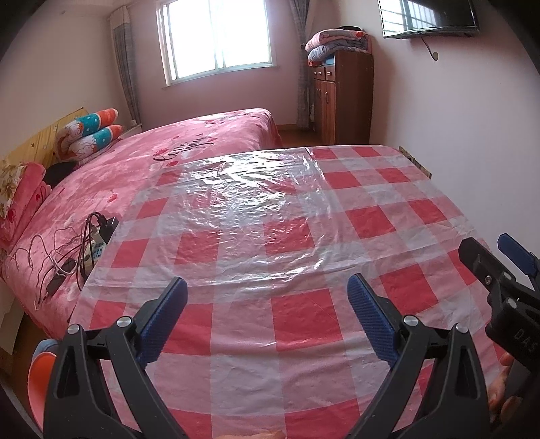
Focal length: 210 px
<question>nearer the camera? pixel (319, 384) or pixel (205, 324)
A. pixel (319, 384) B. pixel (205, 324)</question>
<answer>A.</answer>
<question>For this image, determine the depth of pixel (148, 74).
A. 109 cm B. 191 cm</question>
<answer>B.</answer>
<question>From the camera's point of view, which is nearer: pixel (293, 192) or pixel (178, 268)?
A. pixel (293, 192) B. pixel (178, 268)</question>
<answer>B.</answer>
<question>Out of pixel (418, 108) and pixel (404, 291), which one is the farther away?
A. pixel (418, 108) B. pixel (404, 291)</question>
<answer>A.</answer>
